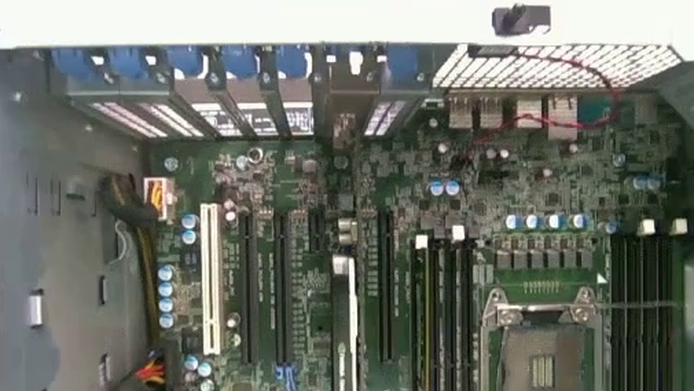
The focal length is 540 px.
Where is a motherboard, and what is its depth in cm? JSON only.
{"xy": [466, 271], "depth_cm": 32.6}
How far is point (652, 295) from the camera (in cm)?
33.1
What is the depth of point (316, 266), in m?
0.324
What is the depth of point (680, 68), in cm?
24.7
